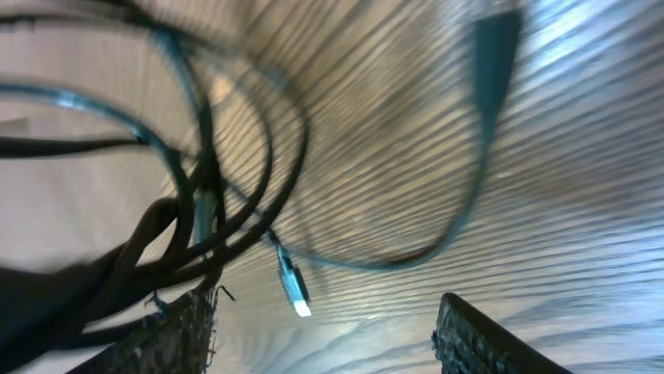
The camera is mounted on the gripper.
<question>Depth of the surface at (457,268) from the viewer?
1) 0.076 m 2) 0.243 m 3) 0.432 m 4) 0.136 m</question>
<answer>4) 0.136 m</answer>
<question>Give me the range from the camera to the surface at (170,69).
1) 0.443 m 2) 0.229 m</question>
<answer>2) 0.229 m</answer>
<question>Estimate, in the real 3D scene, the distance from the surface at (554,320) to the surface at (245,44).
1) 0.110 m 2) 0.471 m 3) 0.178 m 4) 0.290 m</question>
<answer>3) 0.178 m</answer>
<question>Guess how far the surface at (554,320) is from the lens.
1) 0.220 m 2) 0.117 m</question>
<answer>2) 0.117 m</answer>
